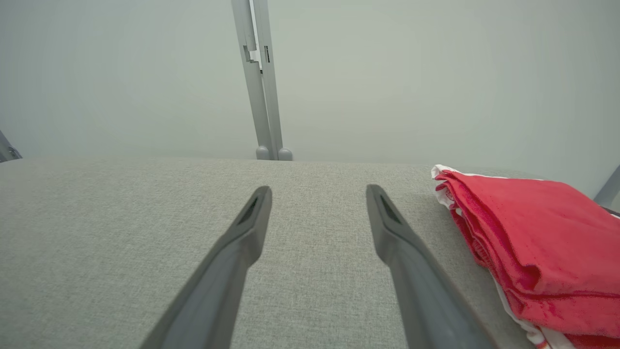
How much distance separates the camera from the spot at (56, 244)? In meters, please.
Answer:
That's 0.237m.
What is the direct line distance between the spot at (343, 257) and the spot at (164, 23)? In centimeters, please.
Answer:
Close to 66.2cm.
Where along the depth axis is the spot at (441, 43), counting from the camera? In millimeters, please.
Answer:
Estimated at 496mm.
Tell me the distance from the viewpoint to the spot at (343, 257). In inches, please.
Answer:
The camera is 8.5in from the spot at (343, 257).
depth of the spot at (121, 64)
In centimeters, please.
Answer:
62.0cm or so.
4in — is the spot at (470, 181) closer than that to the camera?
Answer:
No
